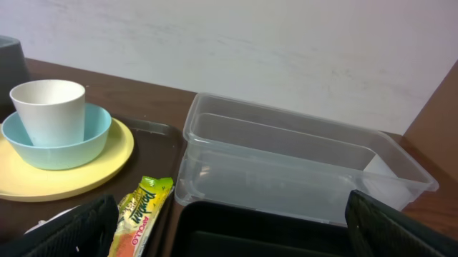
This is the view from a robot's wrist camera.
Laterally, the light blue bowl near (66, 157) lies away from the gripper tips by 195 mm to the left.
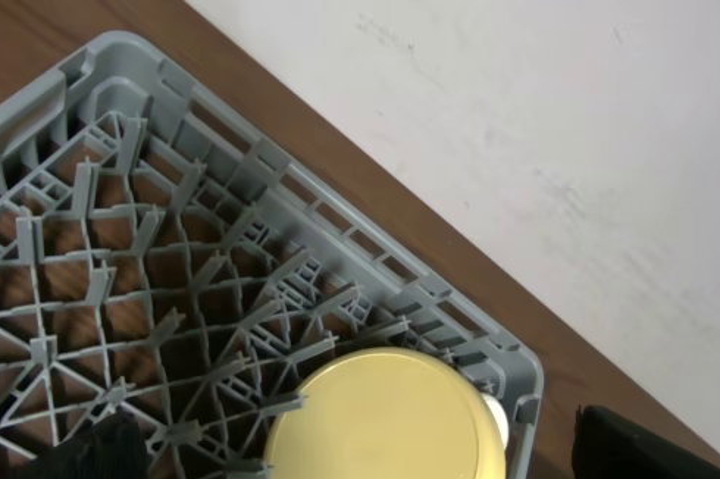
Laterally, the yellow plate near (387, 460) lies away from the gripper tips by 24 mm to the right.
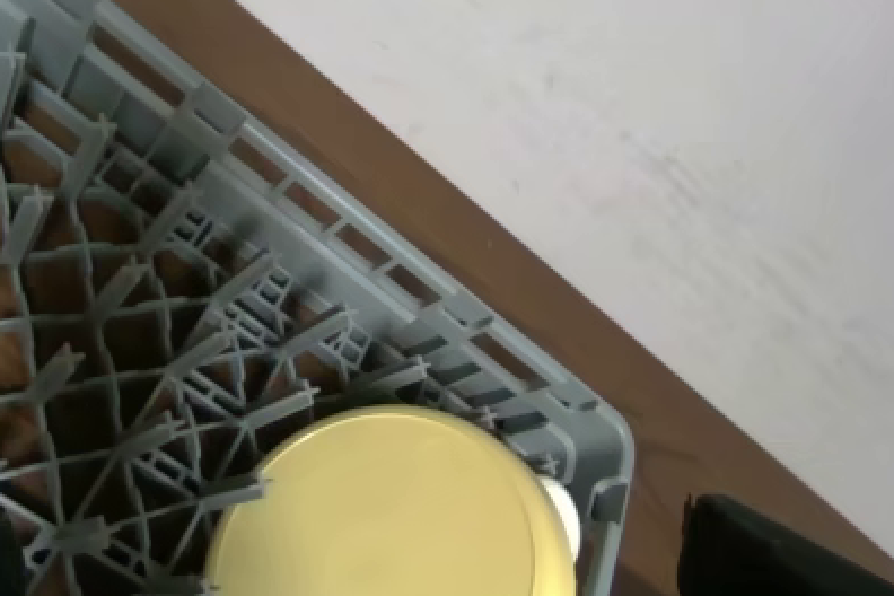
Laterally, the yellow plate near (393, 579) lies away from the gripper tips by 24 mm to the right.
